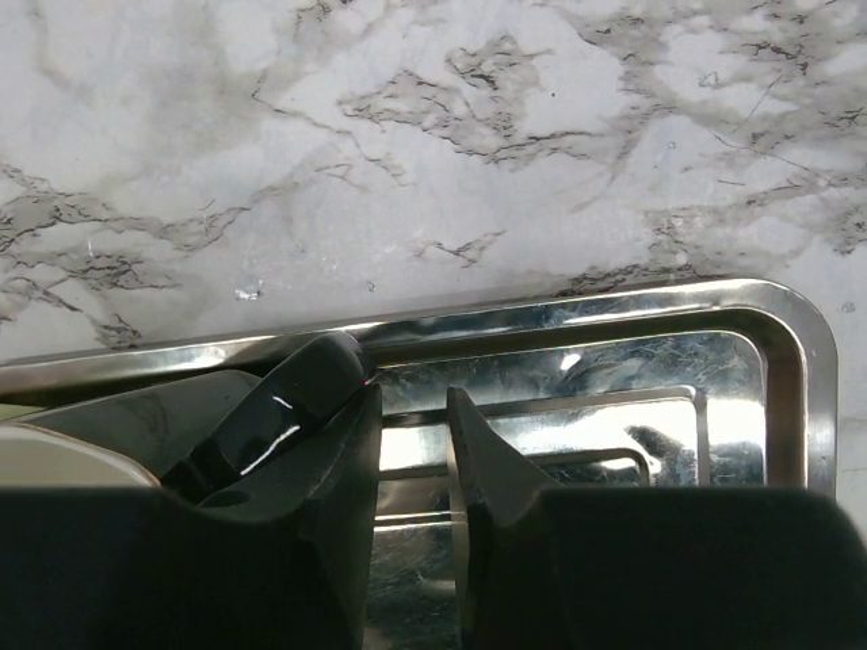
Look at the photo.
(1) Tell me the along-axis distance from the gripper's tips to the shiny metal tray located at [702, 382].
Solution: I'd say 32 mm.
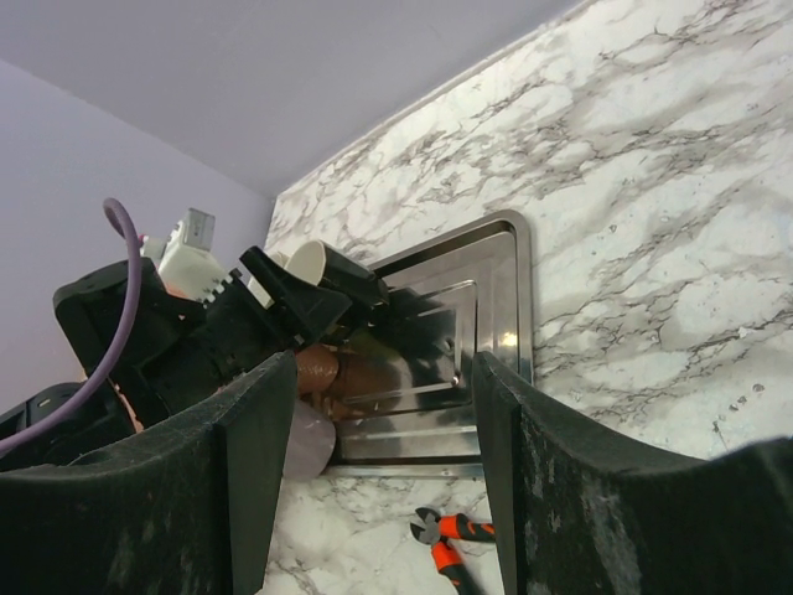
(2) Tell me the along-axis distance from the gripper's tips to the shiny metal tray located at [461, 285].
Solution: I'd say 264 mm.
